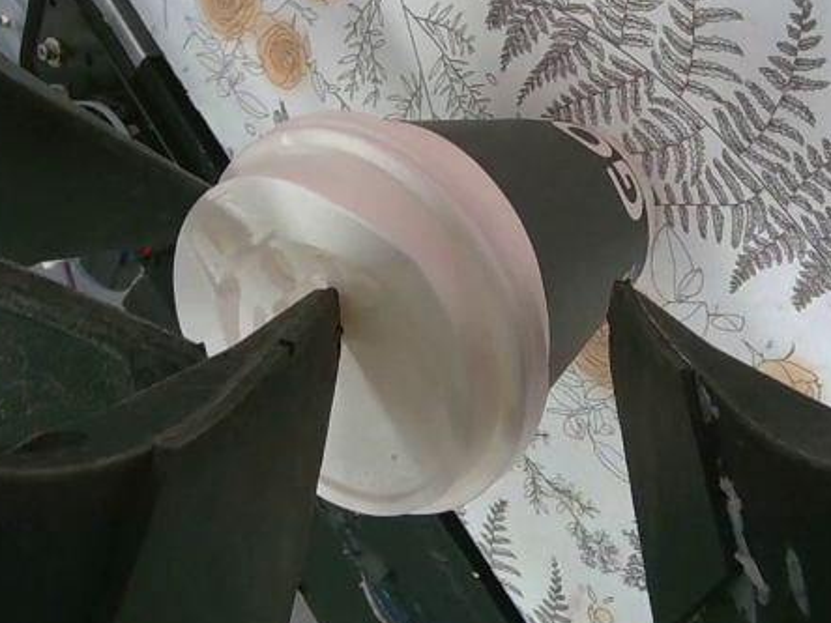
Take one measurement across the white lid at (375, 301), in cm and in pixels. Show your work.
Actual size: about 8.4 cm
Opposite edges: (247, 148), (511, 463)
Size in pixels = sqrt((511 - 247)^2 + (463 - 148)^2) = 411 px
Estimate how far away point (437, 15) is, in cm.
26.1
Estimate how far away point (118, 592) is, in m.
0.06
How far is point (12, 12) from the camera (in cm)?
39.8
